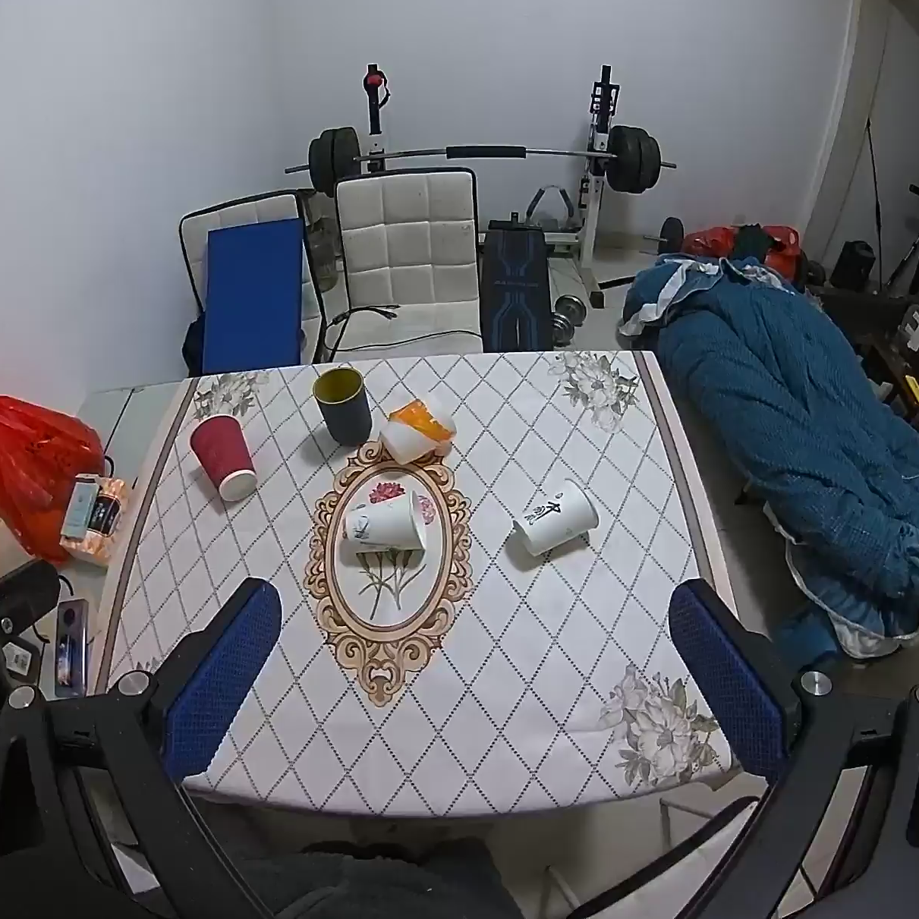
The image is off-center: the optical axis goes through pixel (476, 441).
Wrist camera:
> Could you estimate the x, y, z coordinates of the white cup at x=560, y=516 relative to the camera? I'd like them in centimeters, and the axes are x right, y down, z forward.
(10.7, 8.5, 56.8)
